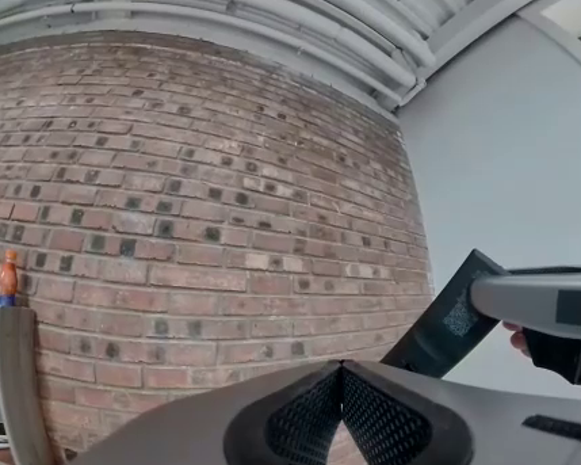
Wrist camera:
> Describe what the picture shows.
A low, wide-angle view looks up at a reddish brick wall with dark spots, beside a plain pale wall and under white pipes, with dark gripper parts at the bottom, a dark flat object and part of a hand on the right, and a small orange and blue object on the left.
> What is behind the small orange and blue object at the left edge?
A brick wall.
> At what distance from the camera does the spot at (447, 205) appear? Tell me briefly.
Estimated at 0.783 meters.
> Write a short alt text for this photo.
Wrist-camera view of a brick wall, with a hand and a dark, flat object at the right.
> Let me know whether the point near (451, 317) is farther from the camera than 0.04 meters.
yes
